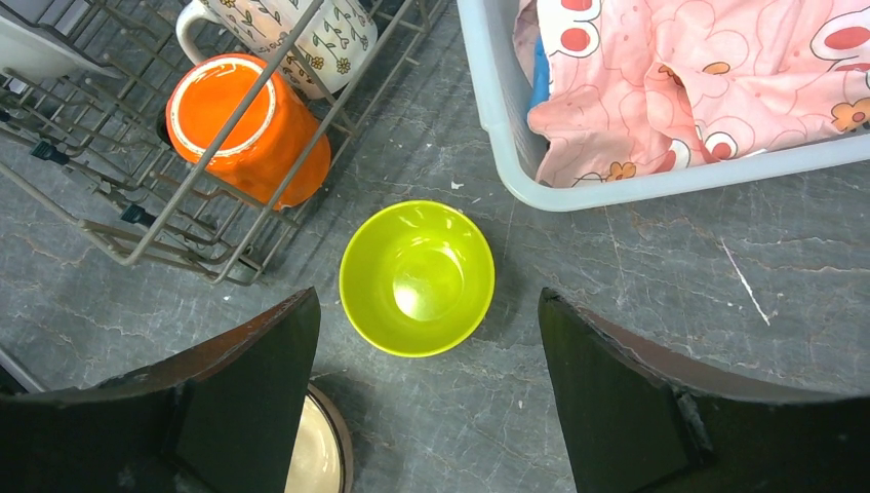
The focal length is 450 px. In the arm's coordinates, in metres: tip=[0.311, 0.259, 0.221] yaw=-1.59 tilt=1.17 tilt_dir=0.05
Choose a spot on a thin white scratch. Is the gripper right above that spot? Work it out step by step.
Thin white scratch: at (747, 287)
Where the gripper would land: (470, 334)
Error right in the image ≈ 0.201 m
Error up in the image ≈ 0.035 m
Image right, in the arm's axes = (cos(yaw), sin(yaw)) = (cos(-1.59), sin(-1.59)) = (-0.019, -1.000)
Image up, in the arm's axes = (-sin(yaw), cos(yaw)) = (1.000, -0.019)
Move = error right × image right + error up × image up = 0.201 × (-0.019, -1.000) + 0.035 × (1.000, -0.019) = (0.031, -0.202) m
Target = tip + move = (0.311, 0.259) + (0.031, -0.202) = (0.342, 0.057) m
Length of the move = √(0.031² + (-0.202)²) = 0.204 m
Lined up (within 0.02 m)? 0.204 ≥ 0.02, so no
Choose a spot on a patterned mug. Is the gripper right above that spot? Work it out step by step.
Patterned mug: at (337, 40)
Where the gripper would land: (470, 334)
Error right in the image ≈ -0.089 m
Error up in the image ≈ 0.211 m
Image right, in the arm's axes = (cos(yaw), sin(yaw)) = (cos(-1.59), sin(-1.59)) = (-0.019, -1.000)
Image up, in the arm's axes = (-sin(yaw), cos(yaw)) = (1.000, -0.019)
Move = error right × image right + error up × image up = -0.089 × (-0.019, -1.000) + 0.211 × (1.000, -0.019) = (0.213, 0.085) m
Target = tip + move = (0.311, 0.259) + (0.213, 0.085) = (0.524, 0.344) m
Length of the move = √(0.213² + 0.085²) = 0.229 m
Lined up (within 0.02 m)? 0.229 ≥ 0.02, so no
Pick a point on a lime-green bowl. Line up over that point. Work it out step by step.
Lime-green bowl: at (418, 267)
Where the gripper would land: (470, 334)
Error right in the image ≈ -0.044 m
Error up in the image ≈ 0.057 m
Image right, in the arm's axes = (cos(yaw), sin(yaw)) = (cos(-1.59), sin(-1.59)) = (-0.019, -1.000)
Image up, in the arm's axes = (-sin(yaw), cos(yaw)) = (1.000, -0.019)
Move = error right × image right + error up × image up = -0.044 × (-0.019, -1.000) + 0.057 × (1.000, -0.019) = (0.058, 0.043) m
Target = tip + move = (0.311, 0.259) + (0.058, 0.043) = (0.369, 0.302) m
Length of the move = √(0.058² + 0.043²) = 0.072 m
Lined up before moving (within 0.02 m)? 0.072 ≥ 0.02, so no
